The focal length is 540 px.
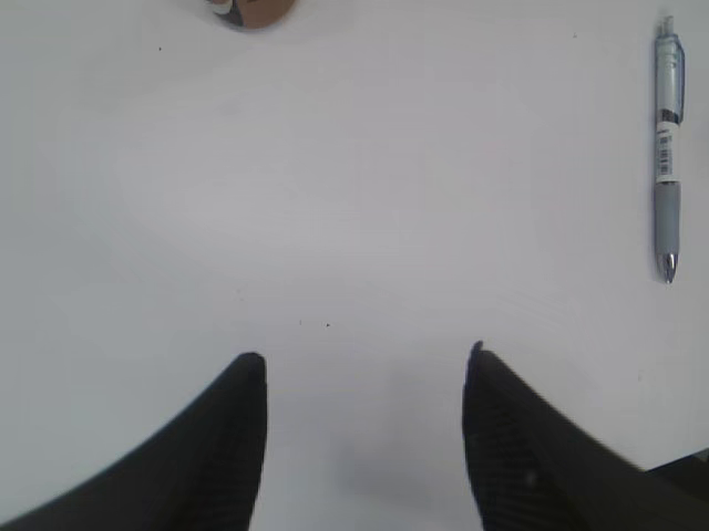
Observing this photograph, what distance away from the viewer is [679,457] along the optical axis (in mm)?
307

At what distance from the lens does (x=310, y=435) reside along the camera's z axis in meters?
0.30

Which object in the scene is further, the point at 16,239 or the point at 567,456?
the point at 16,239

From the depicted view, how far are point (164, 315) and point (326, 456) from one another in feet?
0.38

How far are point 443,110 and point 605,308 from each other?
0.472 ft

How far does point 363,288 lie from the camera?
0.992 ft

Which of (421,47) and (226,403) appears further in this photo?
(421,47)

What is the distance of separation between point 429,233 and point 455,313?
4.7 cm

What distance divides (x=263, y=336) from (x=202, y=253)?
5.7 centimetres

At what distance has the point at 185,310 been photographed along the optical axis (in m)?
0.30

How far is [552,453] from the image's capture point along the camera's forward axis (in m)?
0.08

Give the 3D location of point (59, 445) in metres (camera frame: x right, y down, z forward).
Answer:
(-0.156, 0.105, 0.291)

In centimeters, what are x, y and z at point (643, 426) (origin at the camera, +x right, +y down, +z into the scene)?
(16.0, 10.0, 30.6)

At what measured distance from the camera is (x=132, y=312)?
29.6 centimetres

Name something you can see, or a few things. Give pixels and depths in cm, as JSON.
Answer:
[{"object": "blue pen", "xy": [667, 155], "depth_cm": 30.4}]

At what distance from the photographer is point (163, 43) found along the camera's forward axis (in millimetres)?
304

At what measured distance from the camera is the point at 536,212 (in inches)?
12.16

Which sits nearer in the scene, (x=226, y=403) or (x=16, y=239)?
(x=226, y=403)
